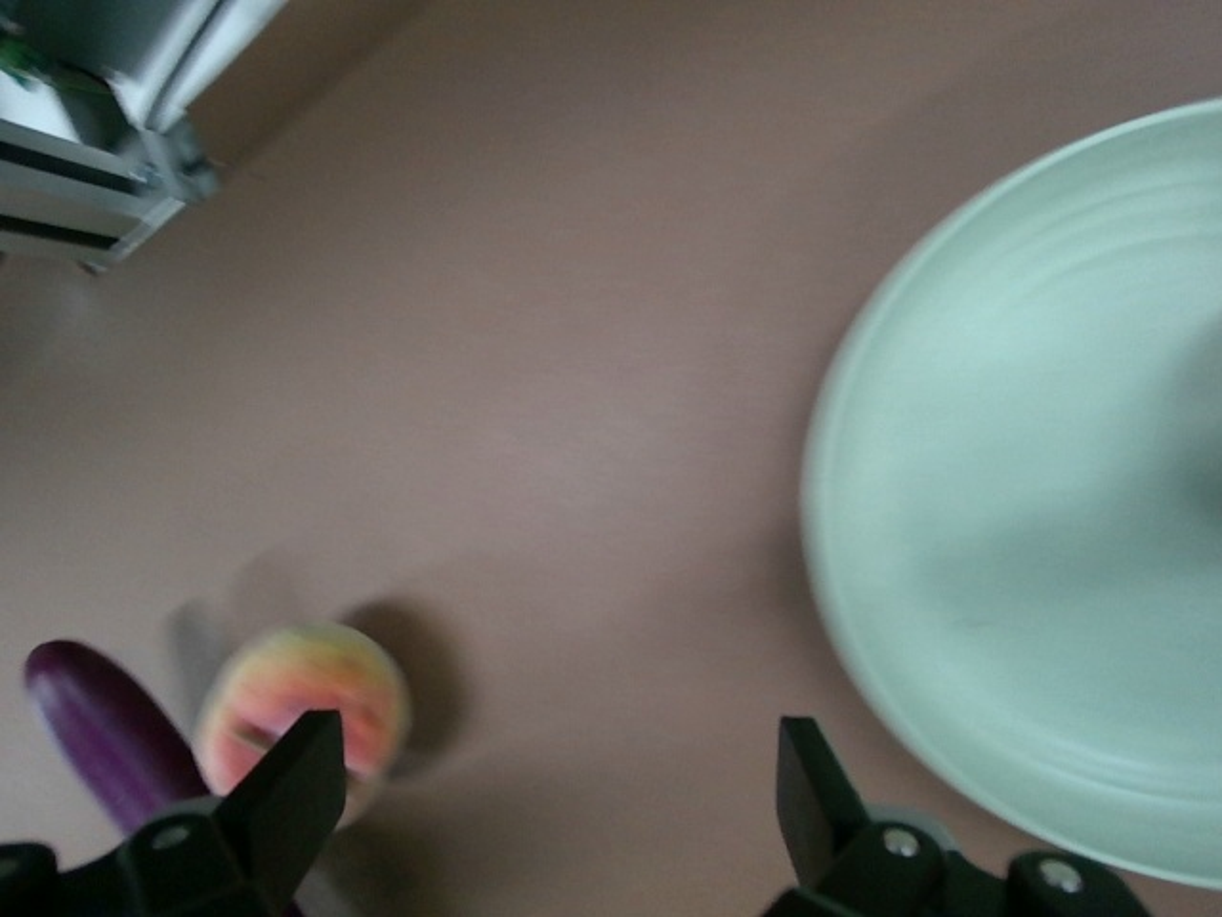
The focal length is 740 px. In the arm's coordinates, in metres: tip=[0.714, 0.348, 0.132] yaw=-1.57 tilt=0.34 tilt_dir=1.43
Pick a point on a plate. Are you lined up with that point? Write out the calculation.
Plate: at (1012, 488)
Going straight down, the gripper lands at: (697, 592)
Error right in the image ≈ 0.108 m
Error up in the image ≈ 0.043 m
Image right, in the arm's axes = (cos(yaw), sin(yaw)) = (cos(-1.57), sin(-1.57)) = (0.001, -1.000)
Image up, in the arm's axes = (-sin(yaw), cos(yaw)) = (1.000, 0.001)
Move = error right × image right + error up × image up = 0.108 × (0.001, -1.000) + 0.043 × (1.000, 0.001) = (0.043, -0.108) m
Target = tip + move = (0.714, 0.348) + (0.043, -0.108) = (0.757, 0.240) m
Length of the move = √(0.043² + (-0.108)²) = 0.116 m
Lined up (within 0.02 m)? 0.116 ≥ 0.02, so no
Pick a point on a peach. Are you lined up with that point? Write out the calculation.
Peach: at (316, 667)
Going straight down, the gripper lands at: (697, 592)
Error right in the image ≈ -0.133 m
Error up in the image ≈ -0.023 m
Image right, in the arm's axes = (cos(yaw), sin(yaw)) = (cos(-1.57), sin(-1.57)) = (0.001, -1.000)
Image up, in the arm's axes = (-sin(yaw), cos(yaw)) = (1.000, 0.001)
Move = error right × image right + error up × image up = -0.133 × (0.001, -1.000) + (-0.023) × (1.000, 0.001) = (-0.023, 0.133) m
Target = tip + move = (0.714, 0.348) + (-0.023, 0.133) = (0.691, 0.481) m
Length of the move = √((-0.023)² + 0.133²) = 0.135 m
Lined up (within 0.02 m)? 0.135 ≥ 0.02, so no
